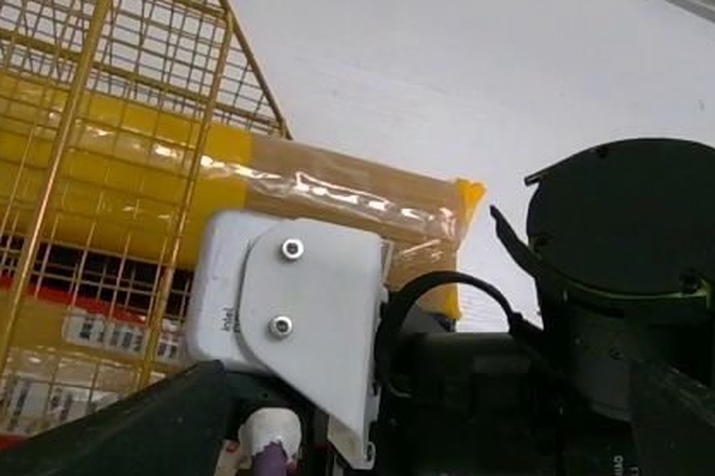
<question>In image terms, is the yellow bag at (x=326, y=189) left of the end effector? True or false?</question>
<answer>true</answer>
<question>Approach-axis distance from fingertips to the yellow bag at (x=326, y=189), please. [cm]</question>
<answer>Approximately 18.0 centimetres.</answer>
